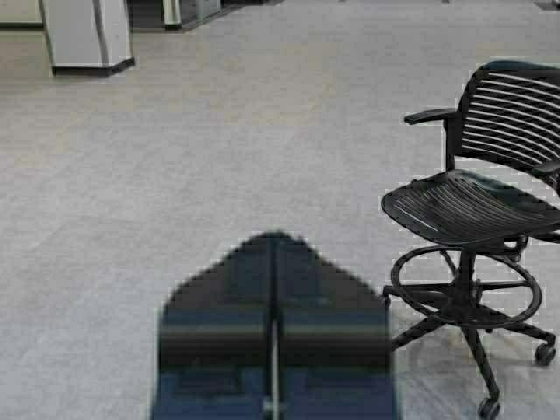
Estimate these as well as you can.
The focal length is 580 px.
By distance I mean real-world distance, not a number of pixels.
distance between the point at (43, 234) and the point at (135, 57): 13.7 feet
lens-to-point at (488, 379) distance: 5.4 feet
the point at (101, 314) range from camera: 7.0 feet
